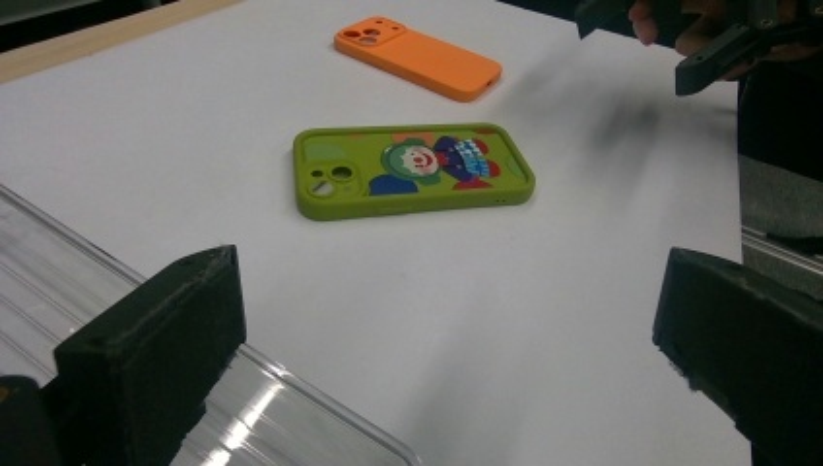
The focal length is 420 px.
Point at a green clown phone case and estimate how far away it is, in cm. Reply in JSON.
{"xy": [379, 169], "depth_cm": 26.5}
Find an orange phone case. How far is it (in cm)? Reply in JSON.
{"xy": [429, 63], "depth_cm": 37.9}
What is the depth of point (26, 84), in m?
0.306
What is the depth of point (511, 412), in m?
0.181
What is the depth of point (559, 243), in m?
0.255
